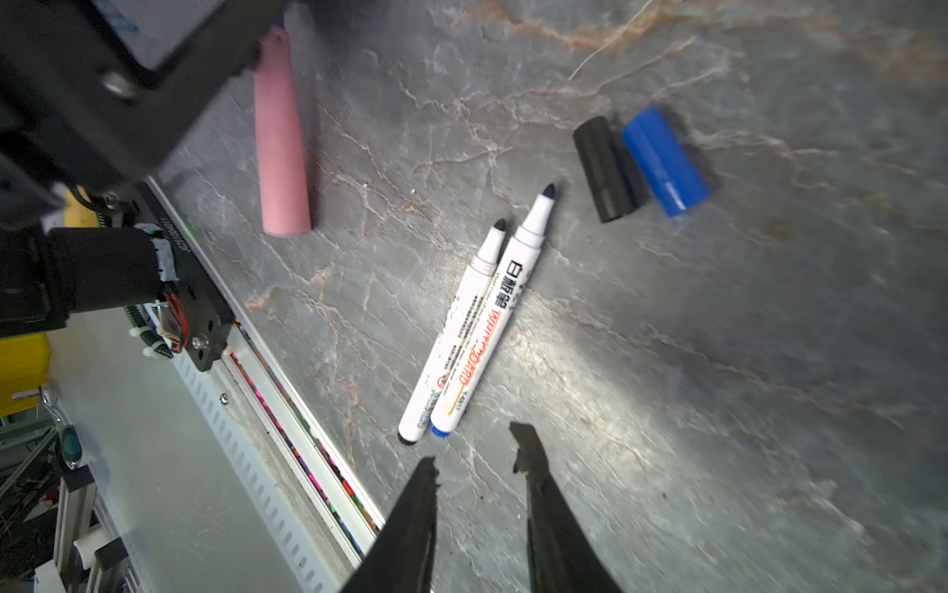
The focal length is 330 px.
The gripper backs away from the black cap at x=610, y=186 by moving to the left.
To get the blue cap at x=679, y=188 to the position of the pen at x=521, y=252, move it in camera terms 48 mm left, 17 mm down and 26 mm forward.
